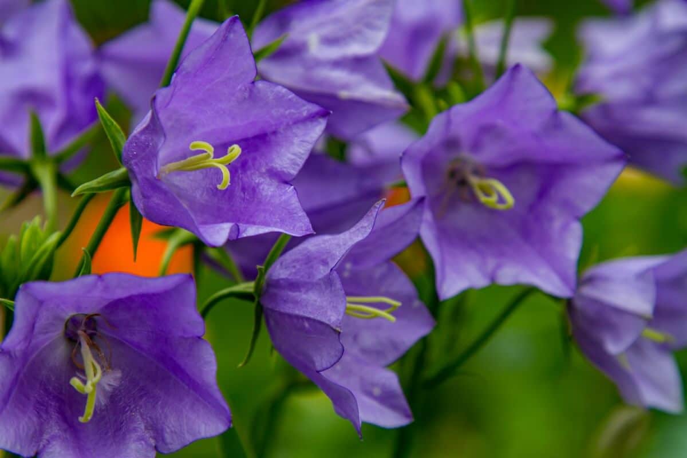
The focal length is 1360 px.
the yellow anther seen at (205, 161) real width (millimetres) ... 8
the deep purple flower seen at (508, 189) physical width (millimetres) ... 42
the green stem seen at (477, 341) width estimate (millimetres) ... 2
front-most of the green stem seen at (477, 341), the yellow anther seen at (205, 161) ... yellow anther
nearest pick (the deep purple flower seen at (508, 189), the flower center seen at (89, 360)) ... flower center
